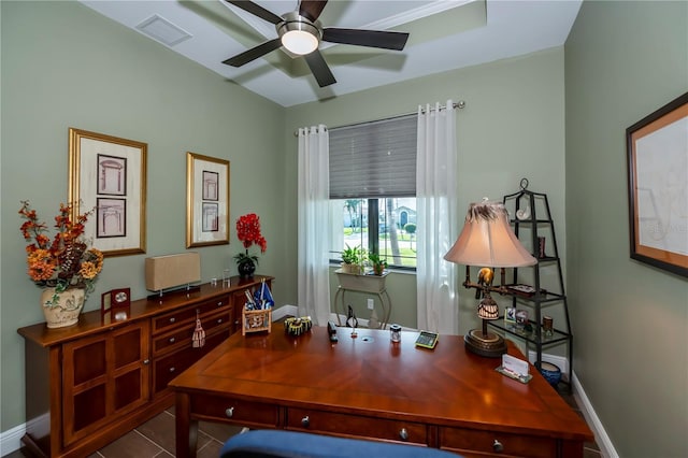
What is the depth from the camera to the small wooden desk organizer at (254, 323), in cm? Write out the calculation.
Opposite edges: (241, 321), (271, 321)
Real size across the view ≈ 18.7 cm
Size in pixels = 271 - 241 = 30 px
Focal length ≈ 280 px
Depth = focal length * real size / size in pixels = 280 * 18.7 / 30 = 174.5 cm
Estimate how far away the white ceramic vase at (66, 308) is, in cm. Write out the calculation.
Opposite edges: (40, 301), (84, 301)
Real size across the view ≈ 27.2 cm
Size in pixels = 84 - 40 = 44 px
Depth = focal length * real size / size in pixels = 280 * 27.2 / 44 = 173.1 cm
